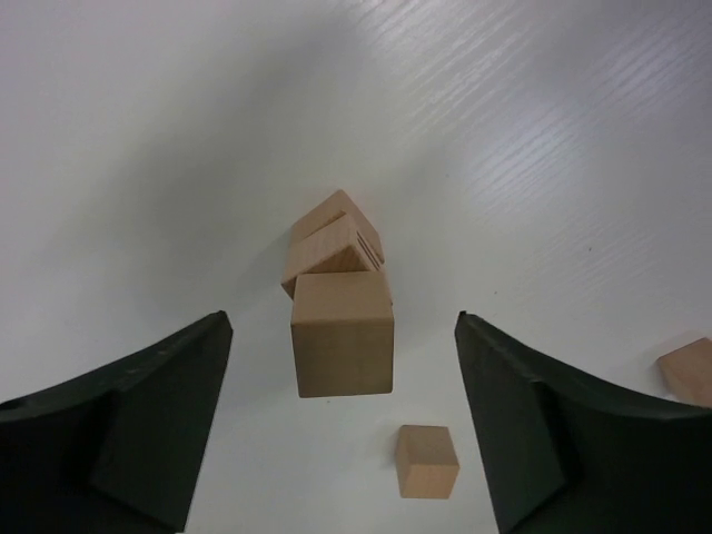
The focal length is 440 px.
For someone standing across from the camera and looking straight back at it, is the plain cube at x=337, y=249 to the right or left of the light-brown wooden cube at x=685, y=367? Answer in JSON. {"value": "right"}
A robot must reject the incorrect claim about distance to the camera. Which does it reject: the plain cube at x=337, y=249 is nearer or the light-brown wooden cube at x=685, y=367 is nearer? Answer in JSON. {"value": "the light-brown wooden cube is nearer"}
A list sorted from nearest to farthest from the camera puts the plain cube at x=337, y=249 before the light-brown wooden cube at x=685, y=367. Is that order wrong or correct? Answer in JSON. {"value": "correct"}
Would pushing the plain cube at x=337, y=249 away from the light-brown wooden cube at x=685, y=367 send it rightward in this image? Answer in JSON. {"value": "no"}
